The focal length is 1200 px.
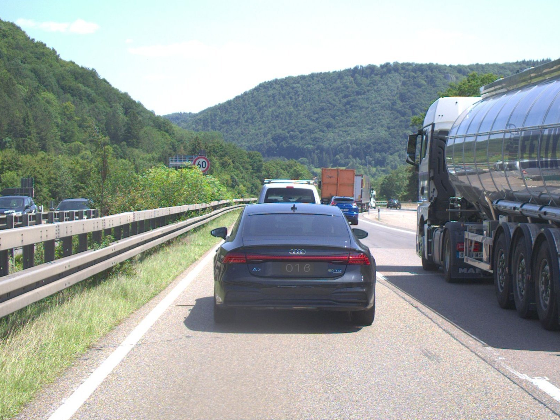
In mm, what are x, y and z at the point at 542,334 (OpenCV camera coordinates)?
(2888, 1359, 13195)

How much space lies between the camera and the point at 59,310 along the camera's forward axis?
12.8m

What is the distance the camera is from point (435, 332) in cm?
1324

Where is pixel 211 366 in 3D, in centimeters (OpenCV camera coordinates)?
(-60, 137, 1057)

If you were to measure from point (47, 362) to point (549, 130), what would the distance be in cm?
734

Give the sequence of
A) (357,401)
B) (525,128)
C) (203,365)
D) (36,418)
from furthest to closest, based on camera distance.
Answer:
(525,128) → (203,365) → (357,401) → (36,418)

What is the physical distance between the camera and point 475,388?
30.9ft

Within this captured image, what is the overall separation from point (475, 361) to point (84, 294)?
17.7 ft

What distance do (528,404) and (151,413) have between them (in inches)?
108

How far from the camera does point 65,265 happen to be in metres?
14.2

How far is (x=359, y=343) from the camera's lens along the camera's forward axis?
41.0 ft

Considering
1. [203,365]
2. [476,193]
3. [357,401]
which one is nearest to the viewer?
[357,401]

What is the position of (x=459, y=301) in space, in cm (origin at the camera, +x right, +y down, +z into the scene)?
(255, 130, 1703)

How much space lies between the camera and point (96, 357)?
1095 cm

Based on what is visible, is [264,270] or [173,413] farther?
[264,270]

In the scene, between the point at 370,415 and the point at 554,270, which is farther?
the point at 554,270

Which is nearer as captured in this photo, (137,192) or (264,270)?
(264,270)

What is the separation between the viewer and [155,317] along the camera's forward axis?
1427 centimetres

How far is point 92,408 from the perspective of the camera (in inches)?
334

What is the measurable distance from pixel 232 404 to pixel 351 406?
0.86m

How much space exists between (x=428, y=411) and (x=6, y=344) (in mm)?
3814

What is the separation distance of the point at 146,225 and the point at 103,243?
6530mm

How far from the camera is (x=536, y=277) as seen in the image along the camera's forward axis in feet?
48.9
